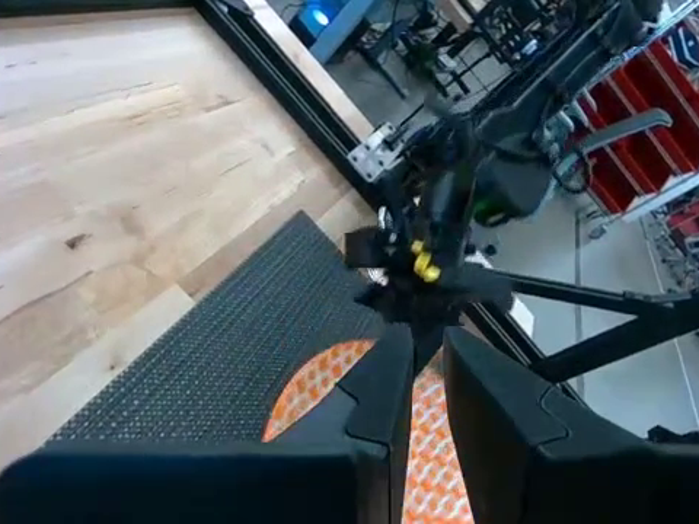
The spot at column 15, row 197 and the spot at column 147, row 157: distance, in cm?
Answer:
about 12.4 centimetres
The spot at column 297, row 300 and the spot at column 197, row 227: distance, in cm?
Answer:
about 12.1 centimetres
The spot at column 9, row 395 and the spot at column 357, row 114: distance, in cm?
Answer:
about 62.7 centimetres
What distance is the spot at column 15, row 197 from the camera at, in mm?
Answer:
about 361 millimetres
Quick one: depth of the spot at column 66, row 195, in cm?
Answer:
about 38.8 centimetres
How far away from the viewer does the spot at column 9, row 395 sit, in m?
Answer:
about 0.298 metres
